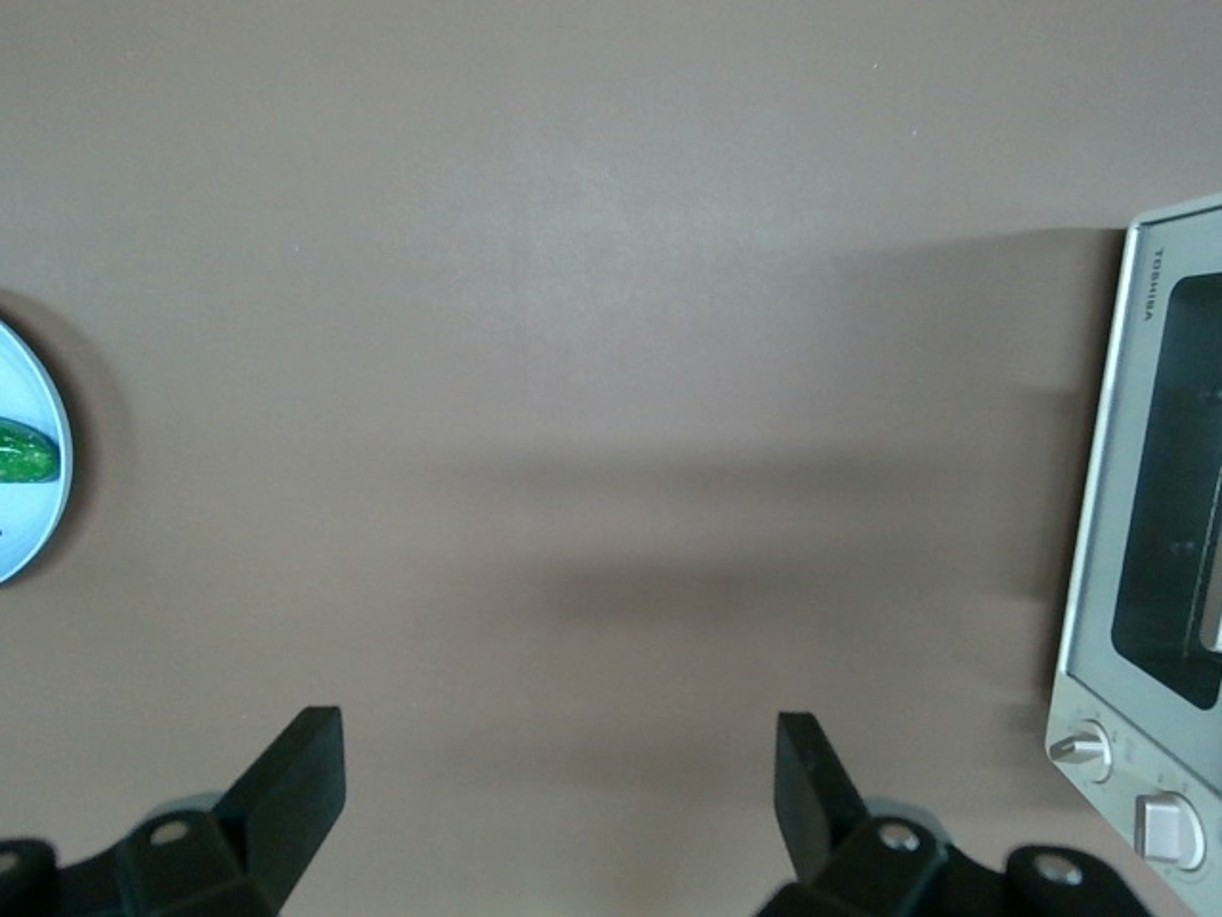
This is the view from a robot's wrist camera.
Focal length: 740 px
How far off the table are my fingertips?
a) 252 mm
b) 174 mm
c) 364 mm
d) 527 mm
c)

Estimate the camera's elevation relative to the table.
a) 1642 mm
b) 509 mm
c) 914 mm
b)

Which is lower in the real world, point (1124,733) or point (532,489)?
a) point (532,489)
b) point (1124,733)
a)

